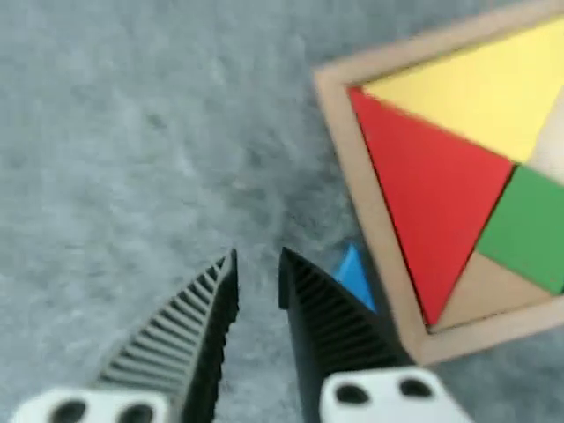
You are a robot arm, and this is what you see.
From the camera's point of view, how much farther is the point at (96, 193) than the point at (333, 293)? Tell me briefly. About 0.047 m.
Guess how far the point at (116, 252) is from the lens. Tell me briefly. Approximately 0.153 m.
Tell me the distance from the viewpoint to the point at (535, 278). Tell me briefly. Looks like 0.144 m.
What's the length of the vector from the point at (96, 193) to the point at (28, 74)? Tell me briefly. Estimated: 0.053 m.
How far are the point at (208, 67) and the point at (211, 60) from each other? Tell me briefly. 0.003 m
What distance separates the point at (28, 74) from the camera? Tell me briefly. 0.153 m or so.
